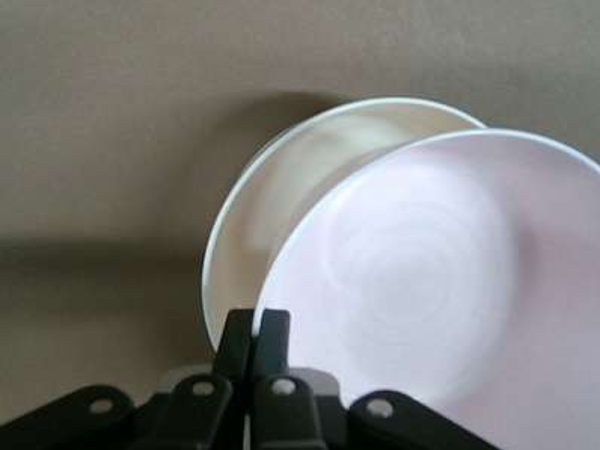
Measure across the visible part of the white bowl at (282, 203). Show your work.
Real size ~ 9.6 cm
Edges: (202, 276), (418, 100)
Size in pixels = sqrt((418 - 202)**2 + (276 - 100)**2) = 279 px
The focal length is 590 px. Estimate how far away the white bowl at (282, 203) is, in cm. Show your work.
Depth = focal length * real size / size in pixels = 590 * 9.6 / 279 = 20.3 cm
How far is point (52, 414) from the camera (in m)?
0.110
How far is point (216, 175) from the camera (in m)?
0.215
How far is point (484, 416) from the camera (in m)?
0.177
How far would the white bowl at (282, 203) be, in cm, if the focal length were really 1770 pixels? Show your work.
Depth = focal length * real size / size in pixels = 1770 * 9.6 / 279 = 60.9 cm
